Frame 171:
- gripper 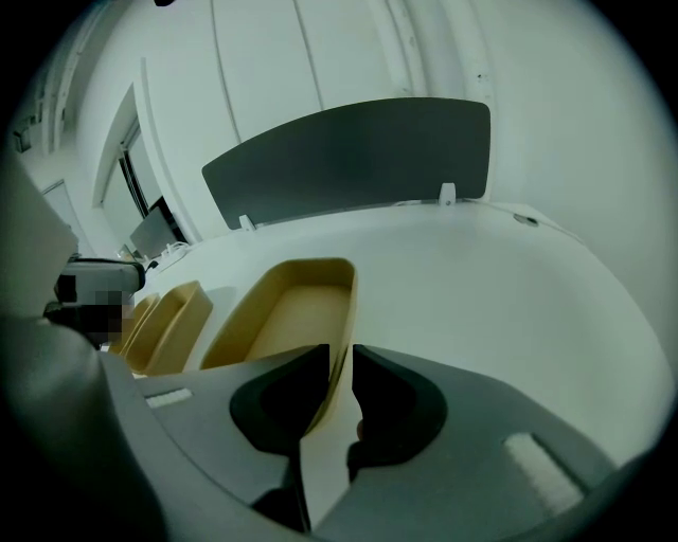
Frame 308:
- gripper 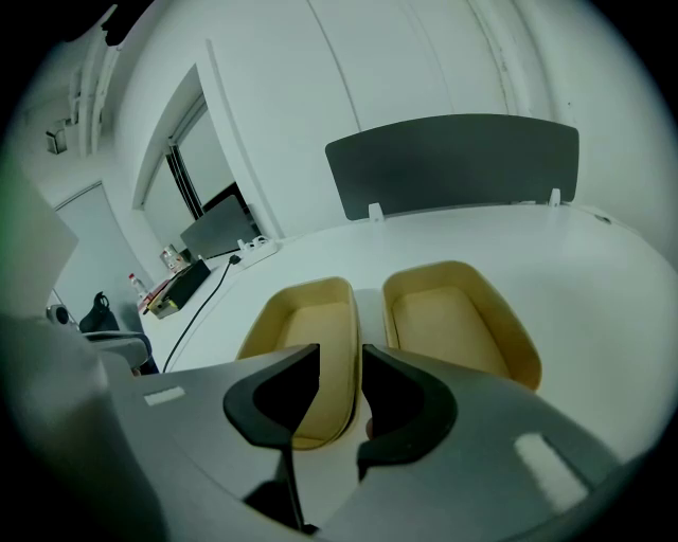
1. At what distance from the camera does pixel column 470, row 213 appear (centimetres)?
34.8 cm
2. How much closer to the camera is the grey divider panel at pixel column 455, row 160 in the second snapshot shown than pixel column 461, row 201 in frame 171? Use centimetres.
5.1 cm
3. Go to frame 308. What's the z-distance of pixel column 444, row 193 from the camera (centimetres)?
36.4 cm
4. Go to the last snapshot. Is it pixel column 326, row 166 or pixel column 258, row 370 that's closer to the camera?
pixel column 258, row 370
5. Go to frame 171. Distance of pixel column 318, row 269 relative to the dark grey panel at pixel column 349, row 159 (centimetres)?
29.4 cm
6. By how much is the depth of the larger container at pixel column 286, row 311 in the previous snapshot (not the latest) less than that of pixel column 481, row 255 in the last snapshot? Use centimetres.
4.1 cm
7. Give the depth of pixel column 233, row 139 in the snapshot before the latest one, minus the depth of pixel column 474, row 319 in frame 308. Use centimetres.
25.5 cm
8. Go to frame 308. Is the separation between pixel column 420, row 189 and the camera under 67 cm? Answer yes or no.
yes
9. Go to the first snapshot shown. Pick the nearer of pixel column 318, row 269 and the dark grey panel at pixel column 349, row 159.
pixel column 318, row 269
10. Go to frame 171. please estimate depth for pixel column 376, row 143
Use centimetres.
29.3 cm
